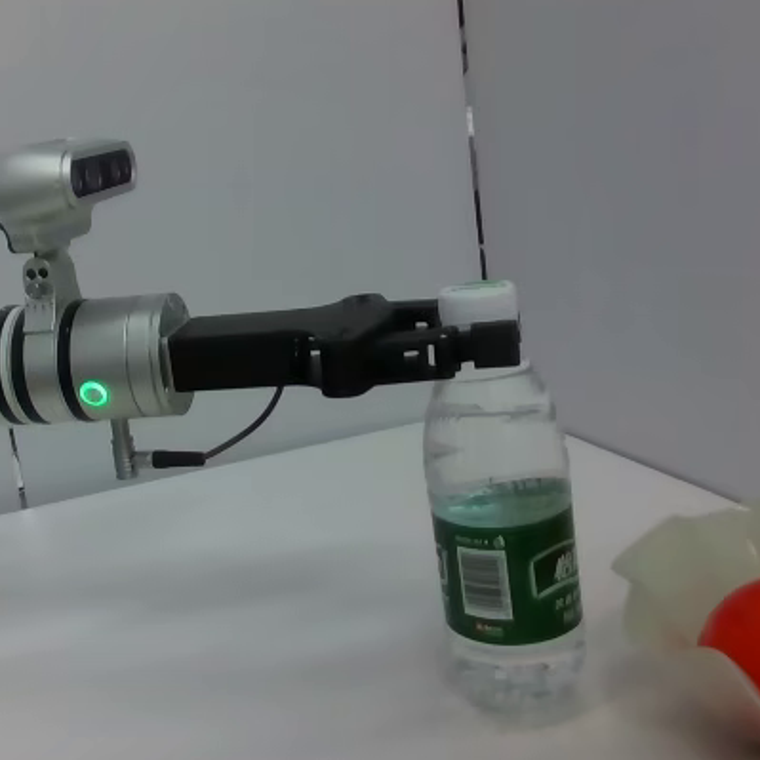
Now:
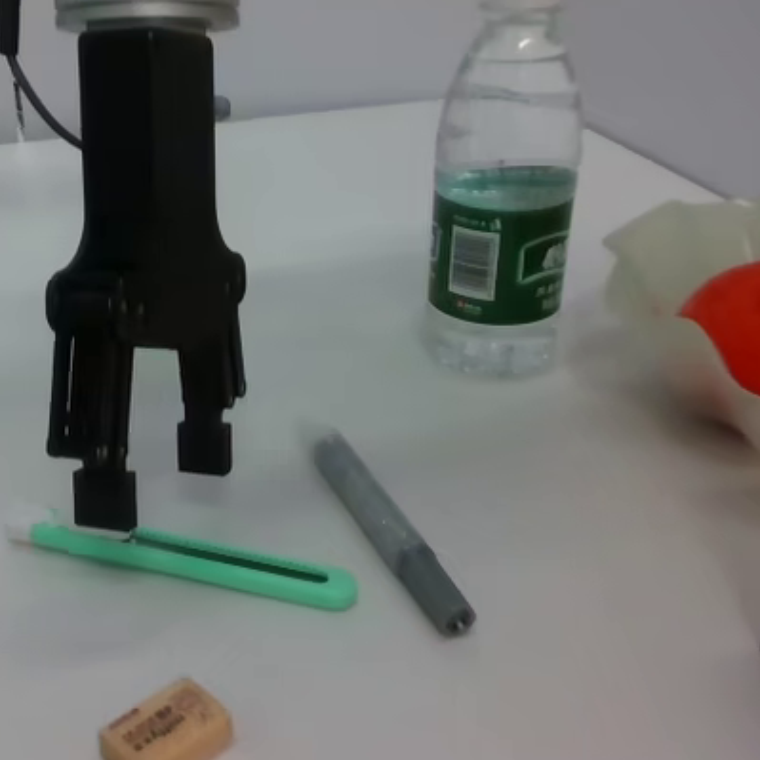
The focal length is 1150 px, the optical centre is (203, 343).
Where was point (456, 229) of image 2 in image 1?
[460, 550]
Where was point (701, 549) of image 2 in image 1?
out of view
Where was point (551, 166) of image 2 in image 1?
[541, 478]
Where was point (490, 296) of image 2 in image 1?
[508, 615]
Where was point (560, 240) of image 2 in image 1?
[568, 549]
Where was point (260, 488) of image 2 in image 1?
out of view
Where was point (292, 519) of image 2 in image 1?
out of view
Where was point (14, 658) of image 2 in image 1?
out of view
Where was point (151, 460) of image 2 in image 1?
out of view
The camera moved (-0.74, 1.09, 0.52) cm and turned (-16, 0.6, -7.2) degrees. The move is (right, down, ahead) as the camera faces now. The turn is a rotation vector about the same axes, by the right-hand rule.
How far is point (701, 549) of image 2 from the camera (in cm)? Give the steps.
Match in image 1: out of view, so can't triangulate
Estimated depth ≈ 41.3 cm
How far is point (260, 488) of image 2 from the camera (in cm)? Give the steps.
Match in image 1: out of view, so can't triangulate
Estimated depth ≈ 45.3 cm
